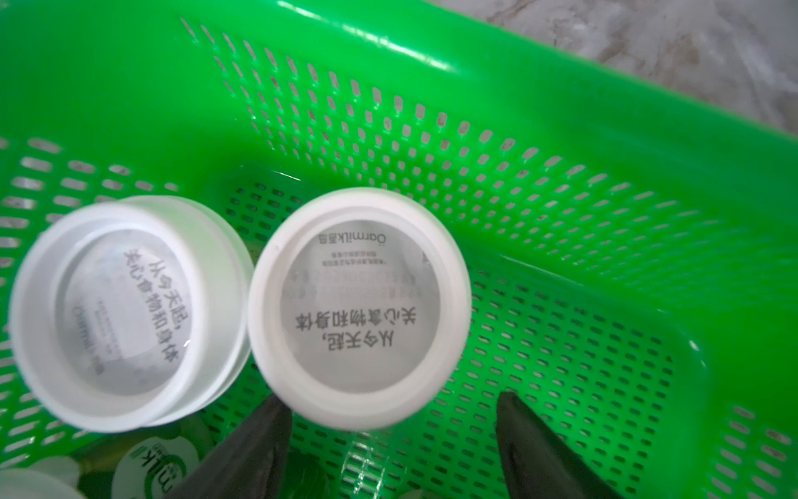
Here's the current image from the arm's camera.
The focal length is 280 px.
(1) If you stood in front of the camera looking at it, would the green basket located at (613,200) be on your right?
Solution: No
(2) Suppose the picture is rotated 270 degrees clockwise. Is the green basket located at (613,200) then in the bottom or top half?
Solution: Top
